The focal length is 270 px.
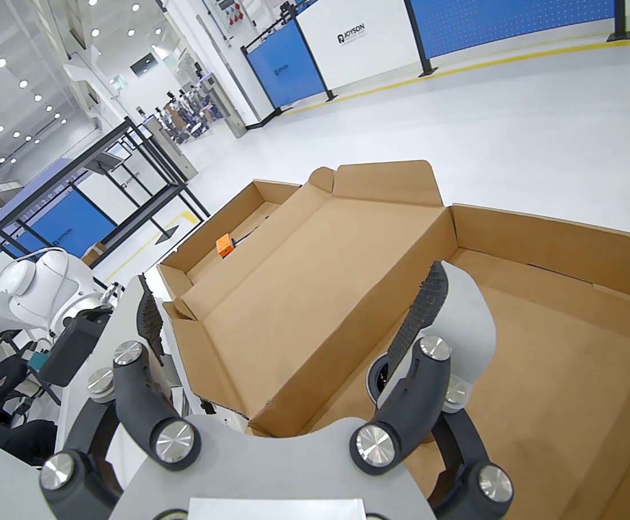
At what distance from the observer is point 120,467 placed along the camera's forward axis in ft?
1.116

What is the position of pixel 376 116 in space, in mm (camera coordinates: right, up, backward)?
(532, 1281, -2417)

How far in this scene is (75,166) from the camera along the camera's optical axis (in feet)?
3.609

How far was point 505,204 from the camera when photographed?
1188 millimetres

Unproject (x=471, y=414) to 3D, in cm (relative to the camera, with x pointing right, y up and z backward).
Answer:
(12.9, -12.8, -23.2)

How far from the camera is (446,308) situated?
0.089 meters

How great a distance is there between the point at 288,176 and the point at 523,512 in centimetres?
251.6

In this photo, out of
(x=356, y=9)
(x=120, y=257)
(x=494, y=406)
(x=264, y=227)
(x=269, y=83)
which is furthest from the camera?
(x=269, y=83)

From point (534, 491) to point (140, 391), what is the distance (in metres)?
0.262

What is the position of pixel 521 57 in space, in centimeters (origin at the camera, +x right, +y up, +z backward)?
(149.2, 145.3, -189.9)

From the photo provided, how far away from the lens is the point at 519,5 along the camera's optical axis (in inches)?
69.94

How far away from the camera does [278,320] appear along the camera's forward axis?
321 millimetres

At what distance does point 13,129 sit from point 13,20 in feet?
5.435

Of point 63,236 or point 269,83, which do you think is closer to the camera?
point 63,236

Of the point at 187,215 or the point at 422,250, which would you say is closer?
the point at 422,250

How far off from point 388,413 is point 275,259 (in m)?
0.364

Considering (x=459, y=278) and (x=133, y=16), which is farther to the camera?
(x=133, y=16)

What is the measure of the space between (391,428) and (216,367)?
28.3cm

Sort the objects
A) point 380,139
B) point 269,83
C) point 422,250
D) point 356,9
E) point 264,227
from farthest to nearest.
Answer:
point 269,83 > point 356,9 > point 380,139 > point 264,227 > point 422,250

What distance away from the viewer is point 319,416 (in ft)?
0.913

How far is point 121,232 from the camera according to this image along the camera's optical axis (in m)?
1.323

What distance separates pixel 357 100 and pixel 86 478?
3436mm

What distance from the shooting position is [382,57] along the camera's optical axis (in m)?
2.699
